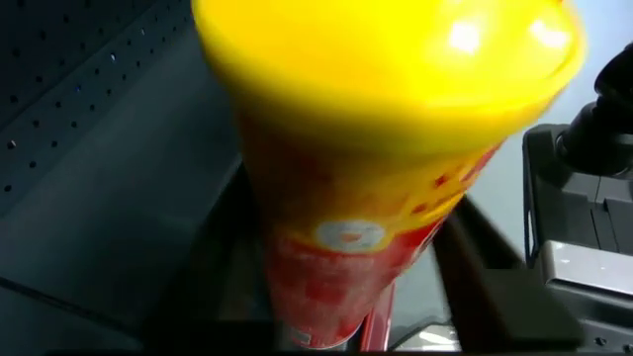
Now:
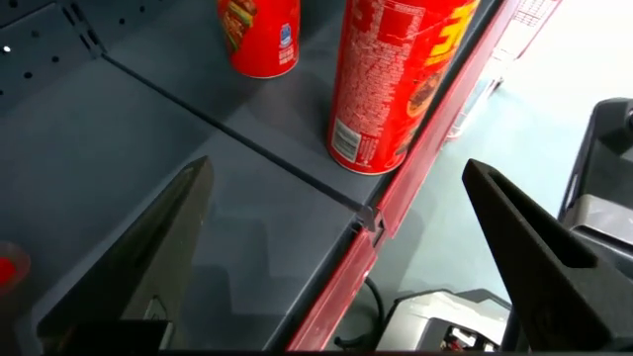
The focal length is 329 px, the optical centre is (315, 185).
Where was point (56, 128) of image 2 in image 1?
out of view
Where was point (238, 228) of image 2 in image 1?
out of view
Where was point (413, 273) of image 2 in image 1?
[397, 308]
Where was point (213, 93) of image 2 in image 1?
[116, 285]
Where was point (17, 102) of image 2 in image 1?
out of view
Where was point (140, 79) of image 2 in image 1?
[13, 290]
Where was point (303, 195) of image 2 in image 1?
out of view
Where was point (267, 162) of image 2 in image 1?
out of view
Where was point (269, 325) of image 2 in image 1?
out of view
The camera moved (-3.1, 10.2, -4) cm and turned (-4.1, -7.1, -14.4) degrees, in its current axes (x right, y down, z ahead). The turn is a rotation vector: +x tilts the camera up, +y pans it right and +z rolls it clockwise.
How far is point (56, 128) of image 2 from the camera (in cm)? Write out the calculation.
In image 1: out of view, so can't triangulate
Depth: about 26.7 cm
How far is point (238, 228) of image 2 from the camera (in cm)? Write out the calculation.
In image 1: out of view, so can't triangulate
Depth: about 23.1 cm
